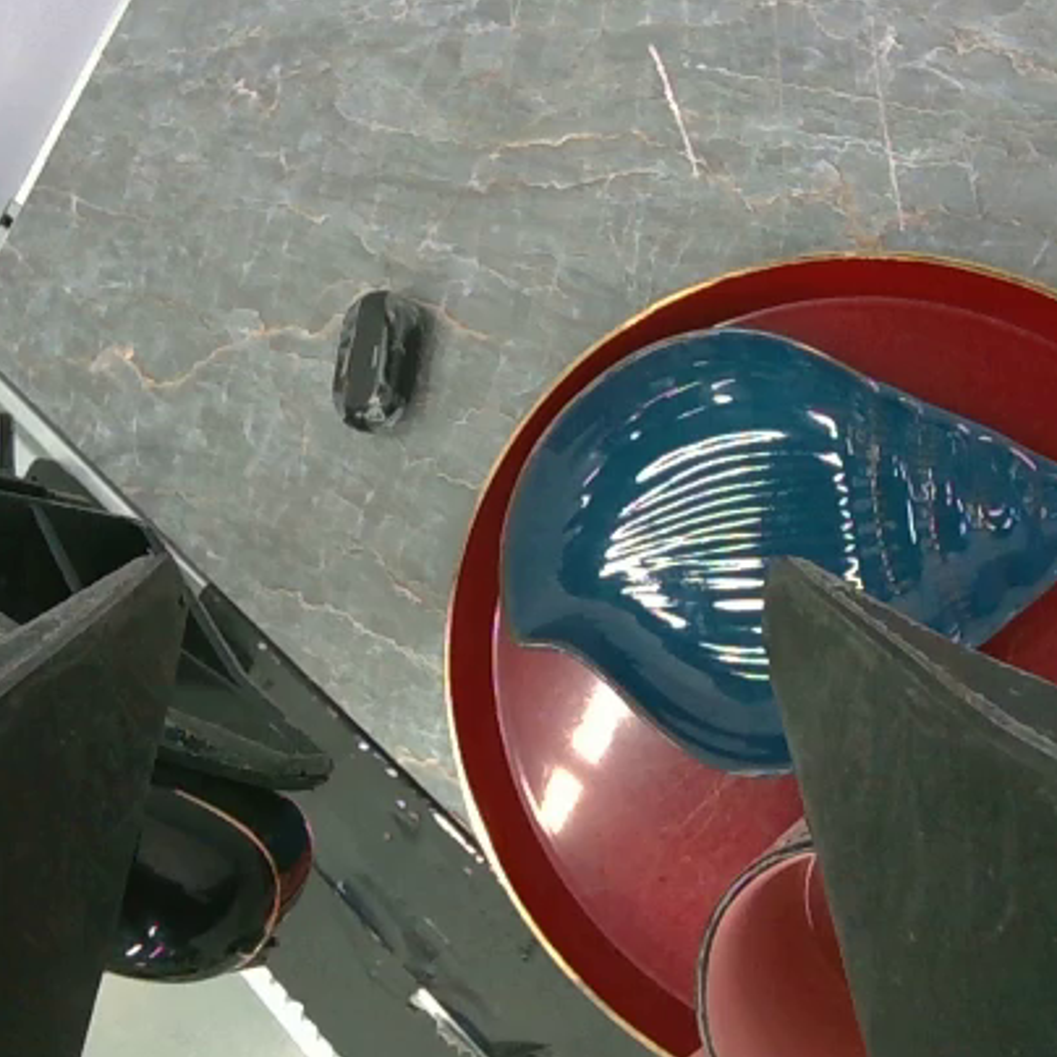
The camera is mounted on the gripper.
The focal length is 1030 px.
What does the earbud at <378, 359> measure lengthwise?
Answer: Probably 66 millimetres.
Let's figure out how wide the earbud at <378, 359> is.
Answer: 40 millimetres or so.
Report the point-to-point distance between the held case at <197, 888> and the earbud at <378, 359>.
Answer: Roughly 347 millimetres in a straight line.
